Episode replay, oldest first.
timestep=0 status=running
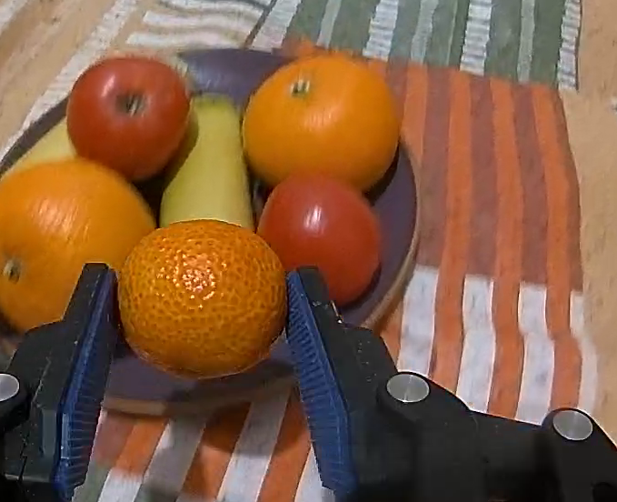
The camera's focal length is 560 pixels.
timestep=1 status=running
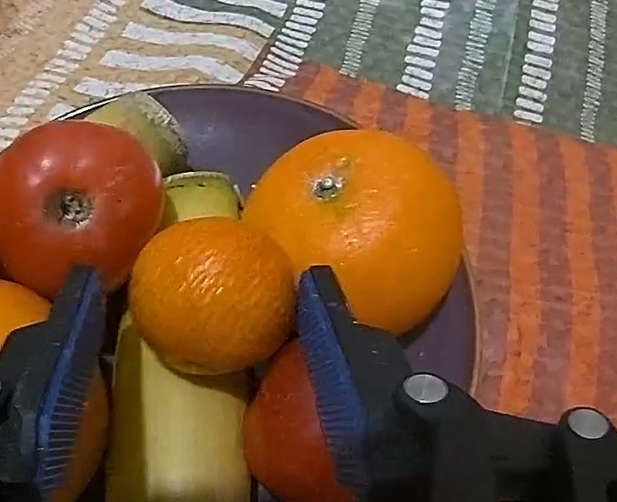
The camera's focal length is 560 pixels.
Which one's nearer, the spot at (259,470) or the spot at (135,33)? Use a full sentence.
For the spot at (259,470) versus the spot at (135,33), closer to the camera is the spot at (259,470).

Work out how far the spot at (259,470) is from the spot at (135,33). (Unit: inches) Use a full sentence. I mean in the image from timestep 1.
The 3D distance between the spot at (259,470) and the spot at (135,33) comes to 9.1 in.

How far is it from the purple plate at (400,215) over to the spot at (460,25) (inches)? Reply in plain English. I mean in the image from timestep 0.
Straight-line distance, the purple plate at (400,215) to the spot at (460,25): 7.8 in.

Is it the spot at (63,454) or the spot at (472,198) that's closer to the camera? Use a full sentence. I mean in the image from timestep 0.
When the spot at (63,454) and the spot at (472,198) are compared by distance to the camera, the closer is the spot at (63,454).

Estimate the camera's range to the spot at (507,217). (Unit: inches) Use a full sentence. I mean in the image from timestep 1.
Measured from the camera, the spot at (507,217) is 8.0 in away.

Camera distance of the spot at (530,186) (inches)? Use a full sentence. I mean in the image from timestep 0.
The image puts the spot at (530,186) at a depth of 9.6 in.

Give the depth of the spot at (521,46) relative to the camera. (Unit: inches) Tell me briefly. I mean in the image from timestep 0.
The camera depth at the spot at (521,46) is 13.5 in.

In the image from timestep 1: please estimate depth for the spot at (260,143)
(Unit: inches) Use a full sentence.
The spot at (260,143) lies at roughly 7.9 in from the camera.

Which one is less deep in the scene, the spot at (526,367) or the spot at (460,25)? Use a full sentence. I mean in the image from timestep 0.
Of the spot at (460,25) and the spot at (526,367), the one nearer the lens is the spot at (526,367).

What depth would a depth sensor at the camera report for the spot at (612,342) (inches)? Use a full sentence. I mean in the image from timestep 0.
Seen from the camera, the spot at (612,342) lies at a depth of 7.9 in.

